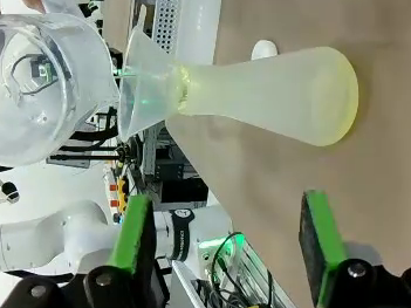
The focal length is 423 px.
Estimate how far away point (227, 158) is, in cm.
70.1
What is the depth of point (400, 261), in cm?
33.1
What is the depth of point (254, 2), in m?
0.62
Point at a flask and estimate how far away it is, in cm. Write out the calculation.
Position in the image: (270, 93)
Opposite edges: (178, 96), (359, 96)
Span in the image = 359 - 178 = 181 px
Real span ~ 17.2 cm
Distance = focal length * real span / span in the image = 423 * 17.2 / 181 = 40.2 cm
